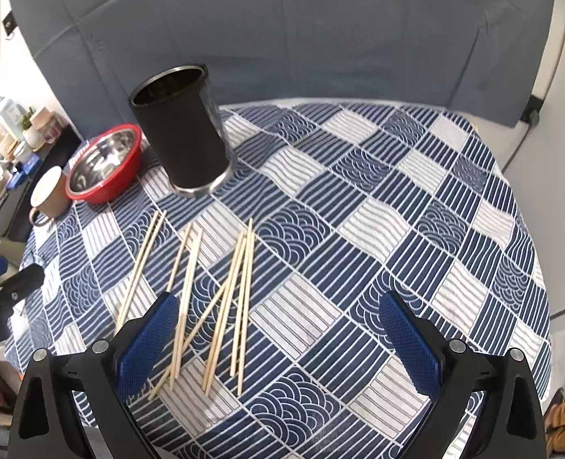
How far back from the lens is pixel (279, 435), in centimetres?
Roughly 19.2 centimetres.

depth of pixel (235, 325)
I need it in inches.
Roughly 10.0 inches.

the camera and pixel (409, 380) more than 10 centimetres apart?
Yep.

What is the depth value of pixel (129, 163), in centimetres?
Roughly 33.6 centimetres.

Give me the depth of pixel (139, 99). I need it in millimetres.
Roughly 253 millimetres.

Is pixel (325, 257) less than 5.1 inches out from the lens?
Nope.

